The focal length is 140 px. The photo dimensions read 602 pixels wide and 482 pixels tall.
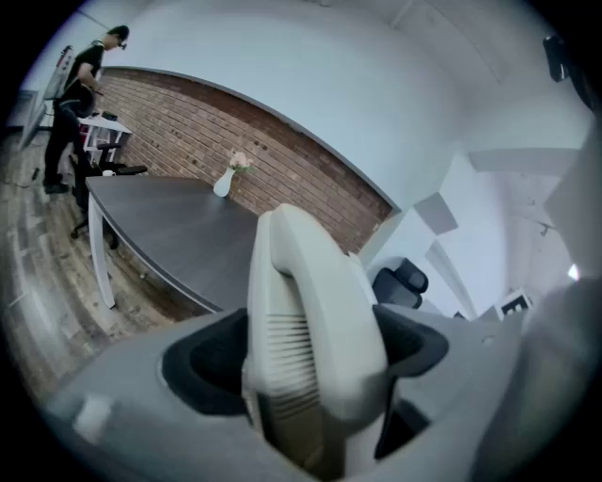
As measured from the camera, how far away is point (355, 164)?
0.79m

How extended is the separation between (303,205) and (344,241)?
422 millimetres

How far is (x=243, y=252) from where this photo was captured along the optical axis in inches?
20.76

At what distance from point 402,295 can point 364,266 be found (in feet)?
1.12

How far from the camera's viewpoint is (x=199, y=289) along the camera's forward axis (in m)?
0.28

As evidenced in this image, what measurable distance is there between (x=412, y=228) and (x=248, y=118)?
4.562 feet

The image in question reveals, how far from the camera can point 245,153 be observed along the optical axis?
851mm

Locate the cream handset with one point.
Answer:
(309, 311)

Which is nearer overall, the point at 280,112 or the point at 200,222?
the point at 200,222

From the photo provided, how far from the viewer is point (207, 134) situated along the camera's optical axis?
2.547ft

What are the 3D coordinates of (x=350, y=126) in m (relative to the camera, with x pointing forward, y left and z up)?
(0.711, -0.279, 0.696)

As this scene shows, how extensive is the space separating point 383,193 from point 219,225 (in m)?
0.99

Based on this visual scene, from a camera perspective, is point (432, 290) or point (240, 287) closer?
point (240, 287)

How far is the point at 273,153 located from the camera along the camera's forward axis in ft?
2.84

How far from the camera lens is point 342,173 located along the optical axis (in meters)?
0.93

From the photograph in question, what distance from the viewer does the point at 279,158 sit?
87.8cm

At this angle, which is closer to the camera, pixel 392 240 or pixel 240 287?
pixel 240 287

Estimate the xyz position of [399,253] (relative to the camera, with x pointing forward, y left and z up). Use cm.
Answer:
(92.0, -68.8, -10.0)

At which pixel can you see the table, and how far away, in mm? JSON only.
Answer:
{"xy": [179, 236], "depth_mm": 357}
